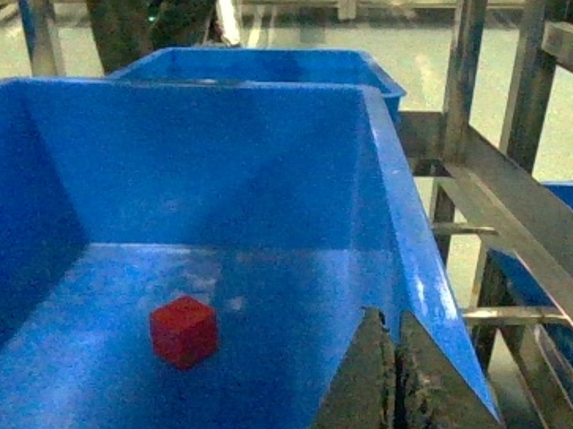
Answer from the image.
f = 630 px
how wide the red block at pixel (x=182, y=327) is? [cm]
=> 4.9 cm
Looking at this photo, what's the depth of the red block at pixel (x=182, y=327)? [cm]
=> 45.6 cm
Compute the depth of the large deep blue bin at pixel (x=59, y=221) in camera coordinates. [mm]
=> 635 mm
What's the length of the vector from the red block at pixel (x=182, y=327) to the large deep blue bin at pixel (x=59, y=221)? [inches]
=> 10.0 in
